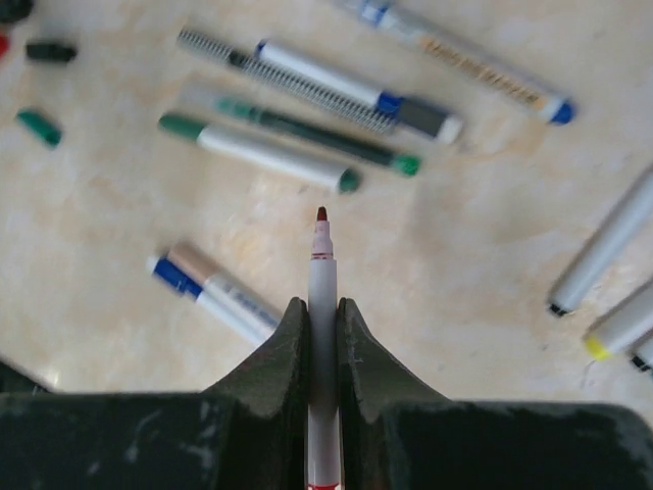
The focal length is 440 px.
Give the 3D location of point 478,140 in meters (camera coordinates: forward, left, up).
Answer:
(0.200, -0.070, 0.048)

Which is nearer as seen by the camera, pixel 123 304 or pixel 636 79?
pixel 636 79

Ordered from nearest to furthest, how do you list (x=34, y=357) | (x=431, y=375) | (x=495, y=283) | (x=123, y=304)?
(x=495, y=283)
(x=431, y=375)
(x=123, y=304)
(x=34, y=357)

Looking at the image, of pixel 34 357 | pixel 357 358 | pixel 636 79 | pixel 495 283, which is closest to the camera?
pixel 357 358

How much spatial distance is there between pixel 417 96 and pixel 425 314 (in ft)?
0.353

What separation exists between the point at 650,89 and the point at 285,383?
0.187 meters

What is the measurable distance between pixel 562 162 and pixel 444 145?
5.2 cm

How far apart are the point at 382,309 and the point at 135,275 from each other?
0.559 ft

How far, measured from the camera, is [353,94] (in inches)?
8.32

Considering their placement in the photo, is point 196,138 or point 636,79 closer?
point 636,79

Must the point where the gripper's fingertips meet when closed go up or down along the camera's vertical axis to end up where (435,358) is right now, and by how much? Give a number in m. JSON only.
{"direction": "down", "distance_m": 0.037}

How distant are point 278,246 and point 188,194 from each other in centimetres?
6.7

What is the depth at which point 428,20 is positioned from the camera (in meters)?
0.199

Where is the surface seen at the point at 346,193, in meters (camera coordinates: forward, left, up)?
(0.229, -0.010, 0.027)

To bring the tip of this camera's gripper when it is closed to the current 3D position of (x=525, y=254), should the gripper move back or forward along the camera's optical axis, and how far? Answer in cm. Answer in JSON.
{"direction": "forward", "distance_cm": 5.2}

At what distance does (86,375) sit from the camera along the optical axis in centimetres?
33.5

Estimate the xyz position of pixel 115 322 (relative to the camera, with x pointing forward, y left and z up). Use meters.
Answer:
(0.313, 0.148, -0.054)

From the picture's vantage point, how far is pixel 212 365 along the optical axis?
0.285 metres

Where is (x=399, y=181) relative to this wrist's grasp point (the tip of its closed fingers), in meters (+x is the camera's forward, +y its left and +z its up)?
(0.069, -0.035, 0.053)

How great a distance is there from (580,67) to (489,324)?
12.0 cm

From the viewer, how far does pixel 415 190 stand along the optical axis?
0.215 m

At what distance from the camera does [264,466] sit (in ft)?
0.152

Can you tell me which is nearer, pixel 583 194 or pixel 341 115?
pixel 583 194

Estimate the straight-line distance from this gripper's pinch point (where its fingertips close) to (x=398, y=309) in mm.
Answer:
90

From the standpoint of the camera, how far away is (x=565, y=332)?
199 mm

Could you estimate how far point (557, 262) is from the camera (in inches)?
7.71

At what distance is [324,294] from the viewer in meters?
0.131
